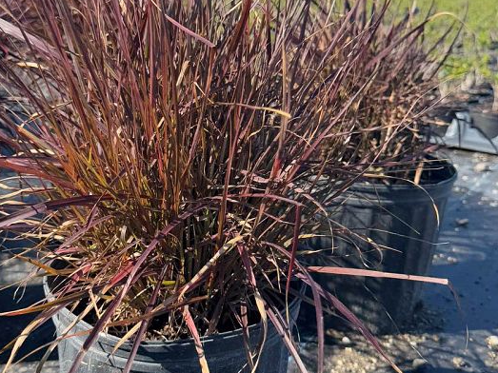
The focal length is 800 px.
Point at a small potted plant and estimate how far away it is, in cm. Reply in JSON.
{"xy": [399, 165], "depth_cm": 132.6}
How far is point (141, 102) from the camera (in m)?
0.85
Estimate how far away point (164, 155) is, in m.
0.86
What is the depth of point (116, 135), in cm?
85.8
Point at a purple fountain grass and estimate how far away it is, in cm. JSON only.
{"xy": [171, 128], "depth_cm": 85.6}
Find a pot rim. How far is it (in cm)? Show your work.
Location: (170, 345)
Edge pixels: (58, 334), (281, 340)
Size in pixels = √((281 − 58)² + (340 − 334)²) = 223 px
Actual size ≈ 24.0 cm
Distance = focal length × actual size ÷ size in pixels = 800 × 24.0 ÷ 223 = 86.1 cm
